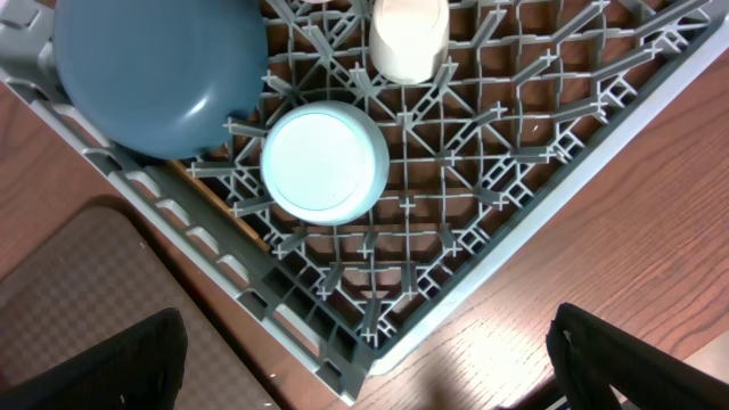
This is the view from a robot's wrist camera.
- the white cup near column 408, row 30 side relative to gripper (left/right): Right.
- the white cup near column 408, row 30 vert. offset from the tool axis, wrist cam: 75 mm up.
- the white cup near column 408, row 30 distance along gripper axis: 239 mm.
